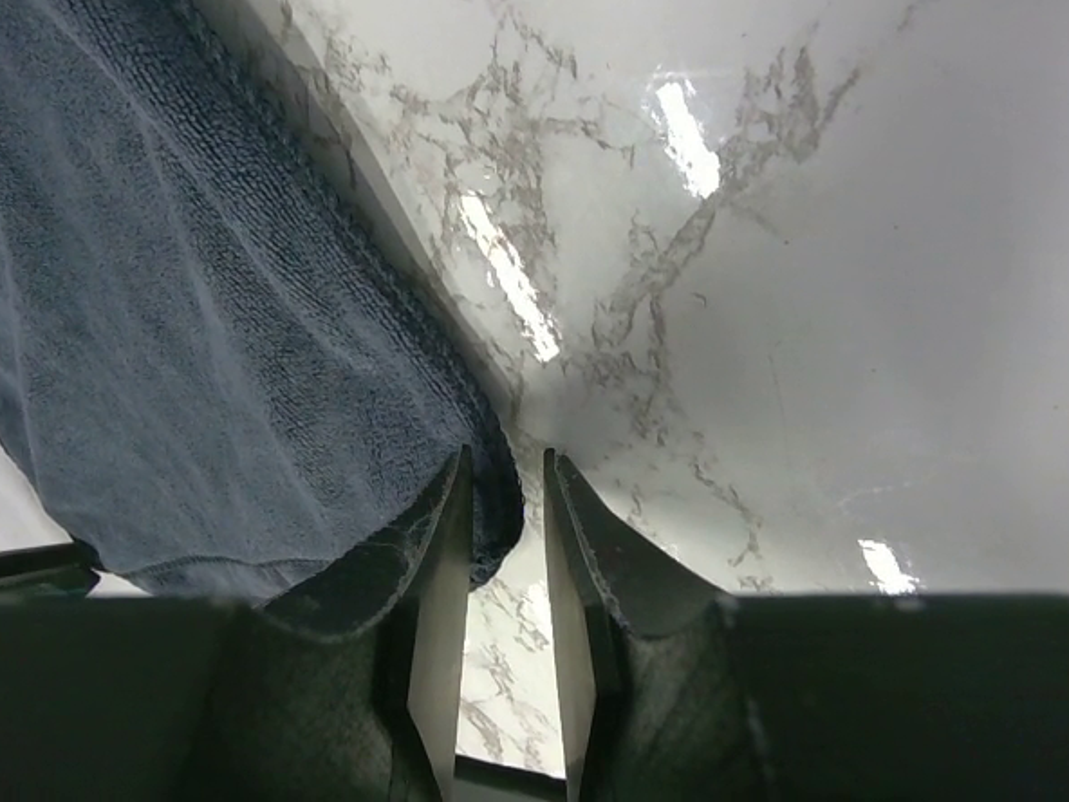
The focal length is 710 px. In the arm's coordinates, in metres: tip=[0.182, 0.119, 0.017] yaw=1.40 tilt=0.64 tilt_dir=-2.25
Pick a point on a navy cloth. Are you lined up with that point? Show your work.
Navy cloth: at (223, 394)
Going straight down, the gripper lands at: (518, 456)
Offset right in the picture: about -0.099 m
Offset up in the picture: about -0.019 m, ignoring height (the point only appears above the landing spot because of the viewpoint)
Picture right, in the arm's axes = (cos(yaw), sin(yaw)) = (cos(1.40), sin(1.40)) = (0.170, 0.985)
Picture up, in the arm's axes = (-sin(yaw), cos(yaw)) = (-0.985, 0.170)
Move = offset right * picture right + offset up * picture up = -0.099 * (0.170, 0.985) + (-0.019) * (-0.985, 0.170) = (0.002, -0.101) m
Goal = tip + move = (0.182, 0.119) + (0.002, -0.101) = (0.184, 0.018) m
Length of the move = sqrt(0.002^2 + (-0.101)^2) = 0.101 m
Lined up (within 0.02 m)? 0.101 >= 0.02, so no
